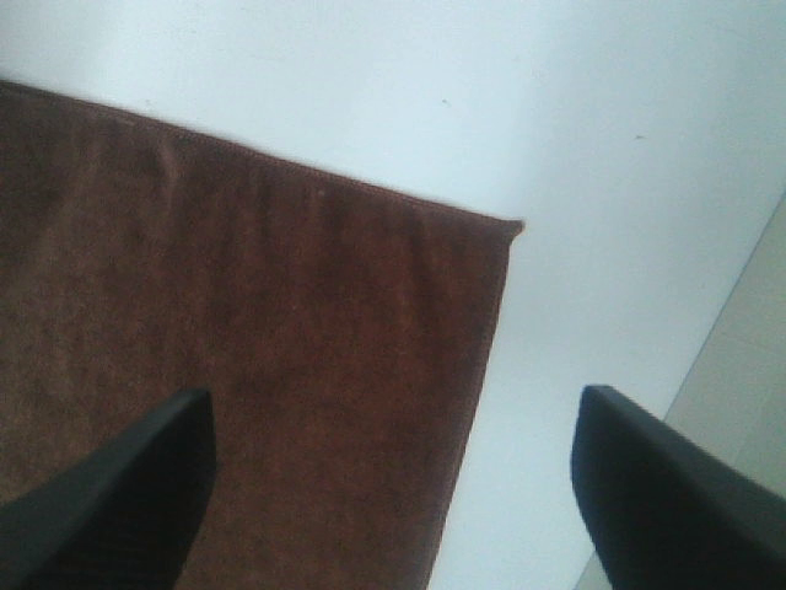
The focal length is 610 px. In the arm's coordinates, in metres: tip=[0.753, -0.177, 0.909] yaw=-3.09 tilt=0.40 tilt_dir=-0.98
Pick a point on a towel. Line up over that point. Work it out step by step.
Towel: at (245, 344)
Spot straight below the gripper: (460, 336)
Offset right in the picture ≈ -0.102 m
Offset up in the picture ≈ -0.007 m
Picture right, in the arm's axes = (cos(yaw), sin(yaw)) = (cos(-3.09), sin(-3.09)) = (-0.999, -0.052)
Picture up, in the arm's axes = (-sin(yaw), cos(yaw)) = (0.052, -0.999)
Move = offset right * picture right + offset up * picture up = -0.102 * (-0.999, -0.052) + (-0.007) * (0.052, -0.999) = (0.102, 0.012) m
Goal = tip + move = (0.753, -0.177) + (0.102, 0.012) = (0.855, -0.165) m
Distance to move = sqrt(0.102^2 + 0.012^2) = 0.103 m
Lined up to begin with (within 0.02 m)? 0.103 >= 0.02, so no
